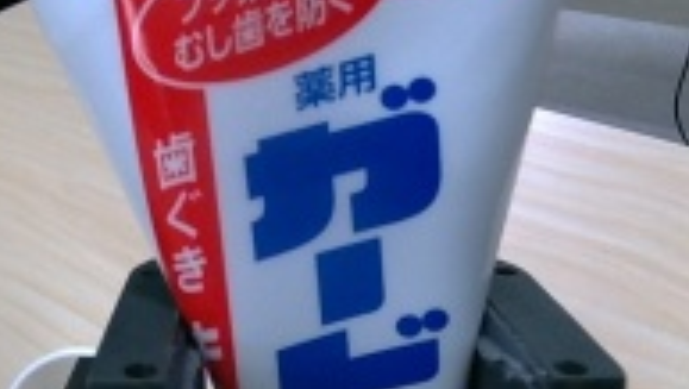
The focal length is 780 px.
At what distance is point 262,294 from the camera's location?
0.251 ft

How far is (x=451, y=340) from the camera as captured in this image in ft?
0.270

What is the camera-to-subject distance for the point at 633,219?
318 mm

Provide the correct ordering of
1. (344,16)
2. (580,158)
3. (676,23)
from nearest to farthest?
1. (344,16)
2. (580,158)
3. (676,23)

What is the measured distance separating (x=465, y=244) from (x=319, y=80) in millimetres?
23

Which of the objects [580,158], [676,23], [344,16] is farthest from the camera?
[676,23]

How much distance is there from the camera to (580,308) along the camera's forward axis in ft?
0.921

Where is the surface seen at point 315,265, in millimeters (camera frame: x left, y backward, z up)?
(3, -76, -7)

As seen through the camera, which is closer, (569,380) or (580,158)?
(569,380)

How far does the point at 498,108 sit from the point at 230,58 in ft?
0.083

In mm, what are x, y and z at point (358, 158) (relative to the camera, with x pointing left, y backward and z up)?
(-1, -73, 3)

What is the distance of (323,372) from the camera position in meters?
0.080

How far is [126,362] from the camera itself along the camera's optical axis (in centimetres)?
7.1

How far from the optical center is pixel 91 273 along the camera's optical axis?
31.7 centimetres

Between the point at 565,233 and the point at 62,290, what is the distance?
20.4 centimetres

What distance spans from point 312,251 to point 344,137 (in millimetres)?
12

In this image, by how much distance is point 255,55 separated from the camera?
0.068 m

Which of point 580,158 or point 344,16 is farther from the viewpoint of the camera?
point 580,158

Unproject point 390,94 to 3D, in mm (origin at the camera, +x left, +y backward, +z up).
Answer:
(-4, -71, 9)

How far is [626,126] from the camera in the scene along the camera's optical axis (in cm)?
144.6

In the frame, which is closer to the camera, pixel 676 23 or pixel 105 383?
pixel 105 383

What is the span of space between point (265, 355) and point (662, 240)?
10.25 inches
